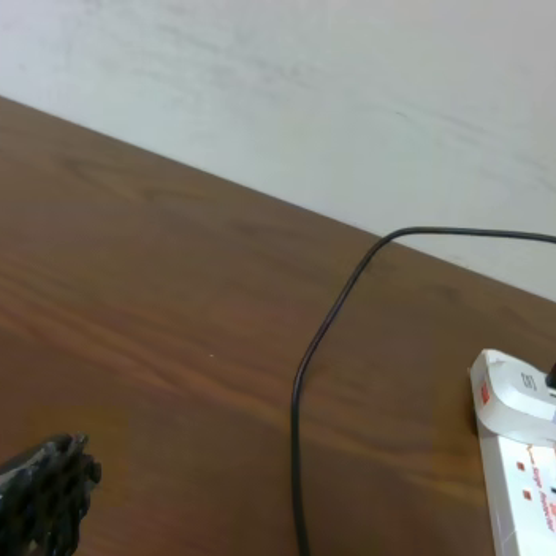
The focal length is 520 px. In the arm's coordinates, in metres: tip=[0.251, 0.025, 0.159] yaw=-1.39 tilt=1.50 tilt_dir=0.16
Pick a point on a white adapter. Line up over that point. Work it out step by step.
White adapter: at (533, 417)
Going straight down, the gripper lands: below the picture
Gap right in the picture: about 0.177 m
Gap up in the picture: about 0.187 m
Picture right, in the arm's axes = (cos(yaw), sin(yaw)) = (cos(-1.39), sin(-1.39)) = (0.180, -0.984)
Picture up, in the arm's axes = (-sin(yaw), cos(yaw)) = (0.984, 0.180)
Move = gap right * picture right + gap up * picture up = 0.177 * (0.180, -0.984) + 0.187 * (0.984, 0.180) = (0.216, -0.141) m
Goal = tip + move = (0.251, 0.025) + (0.216, -0.141) = (0.467, -0.116) m
Distance to move = sqrt(0.216^2 + (-0.141)^2) = 0.258 m
Lined up already (within 0.02 m)? 0.258 >= 0.02, so no
